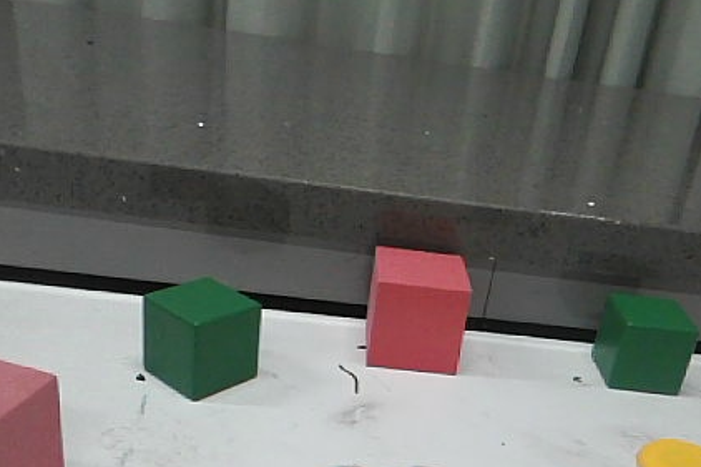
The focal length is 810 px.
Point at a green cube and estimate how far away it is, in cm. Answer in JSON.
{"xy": [200, 324], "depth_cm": 44.1}
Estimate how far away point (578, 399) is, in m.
0.524
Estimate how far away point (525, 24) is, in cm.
112.4
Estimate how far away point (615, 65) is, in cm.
113.5
